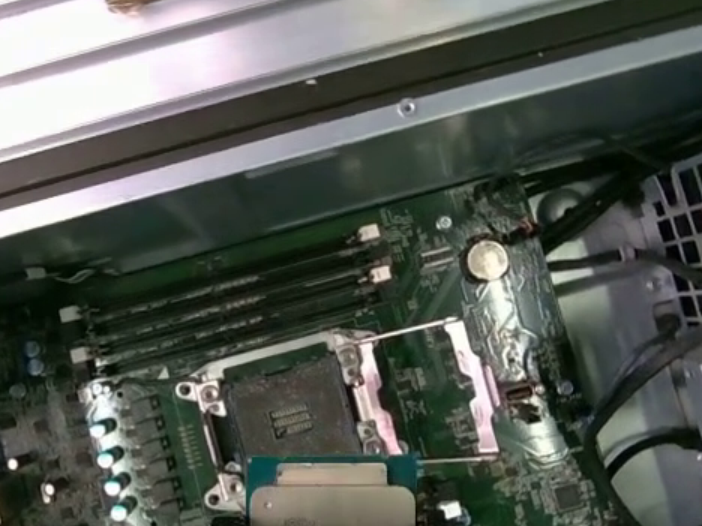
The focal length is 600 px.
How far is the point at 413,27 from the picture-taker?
33.8 centimetres

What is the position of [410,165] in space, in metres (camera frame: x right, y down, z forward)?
(0.023, -0.038, 0.240)

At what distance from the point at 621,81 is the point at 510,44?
1.46 inches

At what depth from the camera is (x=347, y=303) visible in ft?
0.97

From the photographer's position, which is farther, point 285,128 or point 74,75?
point 74,75

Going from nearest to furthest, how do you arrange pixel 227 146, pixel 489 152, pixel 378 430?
pixel 227 146 < pixel 489 152 < pixel 378 430

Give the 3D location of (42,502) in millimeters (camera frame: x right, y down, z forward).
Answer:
(-152, 118, 272)

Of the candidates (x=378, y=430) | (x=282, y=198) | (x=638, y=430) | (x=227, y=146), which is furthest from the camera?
(x=638, y=430)

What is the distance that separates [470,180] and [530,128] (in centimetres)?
7.8

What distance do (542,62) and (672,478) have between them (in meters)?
0.25

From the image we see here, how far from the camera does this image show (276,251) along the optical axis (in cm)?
29.6

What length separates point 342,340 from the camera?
0.29 metres

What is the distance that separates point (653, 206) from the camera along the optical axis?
320 mm

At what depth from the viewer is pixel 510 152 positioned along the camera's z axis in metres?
0.27

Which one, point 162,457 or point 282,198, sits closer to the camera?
point 282,198

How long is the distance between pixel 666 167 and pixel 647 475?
0.510ft

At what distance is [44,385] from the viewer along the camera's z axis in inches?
10.99

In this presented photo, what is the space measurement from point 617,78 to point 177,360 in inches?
8.60

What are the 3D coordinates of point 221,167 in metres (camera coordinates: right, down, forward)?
(-0.032, -0.024, 0.148)

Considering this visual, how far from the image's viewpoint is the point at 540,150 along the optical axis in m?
0.28

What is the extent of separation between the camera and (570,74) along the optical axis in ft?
0.52

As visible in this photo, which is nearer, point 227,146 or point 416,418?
point 227,146

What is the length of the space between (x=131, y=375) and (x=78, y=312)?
1.59 inches
